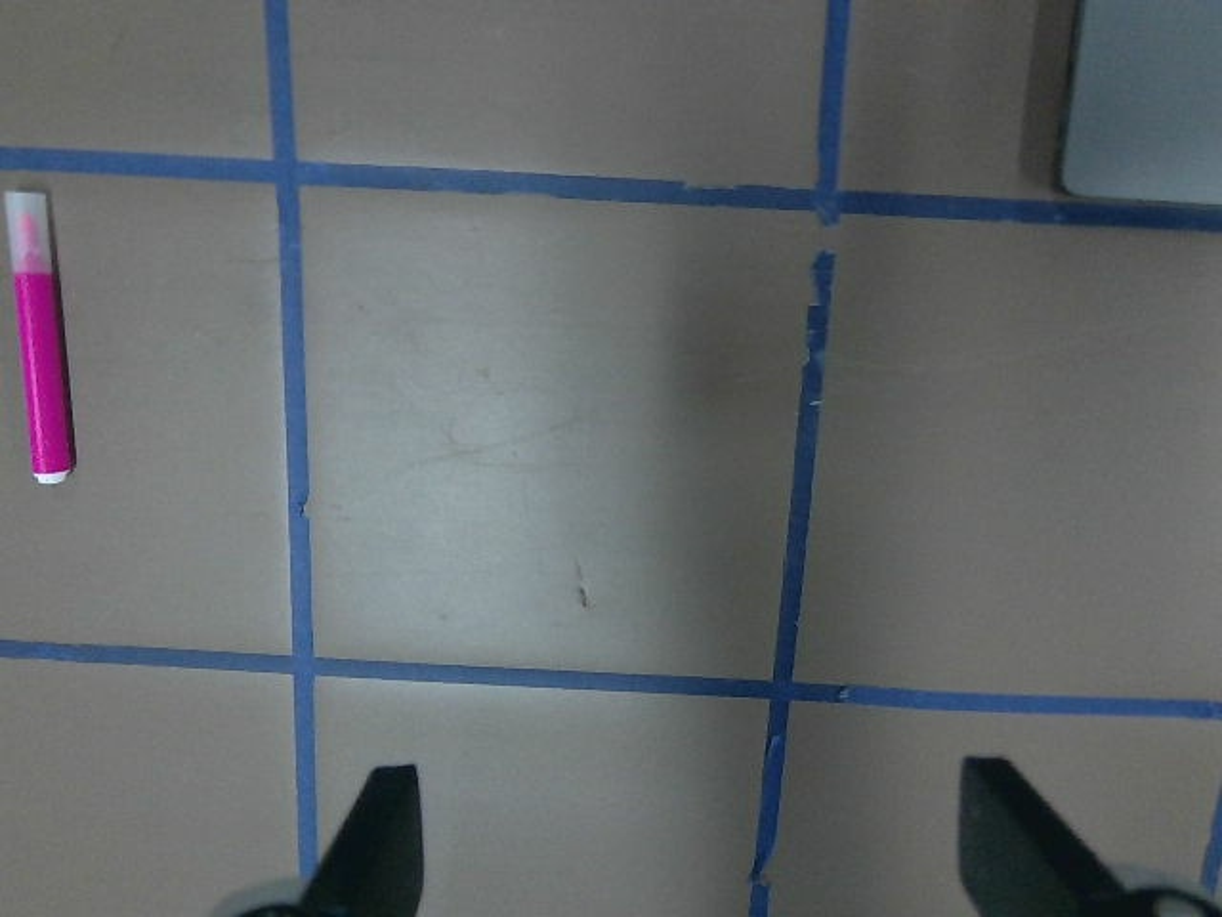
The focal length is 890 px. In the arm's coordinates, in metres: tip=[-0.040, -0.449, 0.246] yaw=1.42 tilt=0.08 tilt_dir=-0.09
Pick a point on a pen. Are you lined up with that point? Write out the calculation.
Pen: at (41, 323)
Where the gripper would land: (642, 471)
Offset right in the picture ≈ -0.272 m
Offset up in the picture ≈ 0.078 m
Picture right, in the arm's axes = (cos(yaw), sin(yaw)) = (cos(1.42), sin(1.42)) = (0.150, 0.989)
Picture up, in the arm's axes = (-sin(yaw), cos(yaw)) = (-0.989, 0.150)
Move = offset right × picture right + offset up × picture up = -0.272 × (0.150, 0.989) + 0.078 × (-0.989, 0.150) = (-0.118, -0.257) m
New position = tip + move = (-0.040, -0.449) + (-0.118, -0.257) = (-0.158, -0.706) m
Length of the move = √((-0.118)² + (-0.257)²) = 0.283 m
Lined up (within 0.02 m)? 0.283 ≥ 0.02, so no
